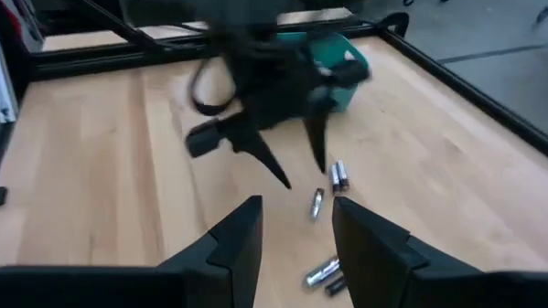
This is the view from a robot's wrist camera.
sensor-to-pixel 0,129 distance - 41.7 cm.
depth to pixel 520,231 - 34.0 cm.
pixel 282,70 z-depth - 23.0 cm.
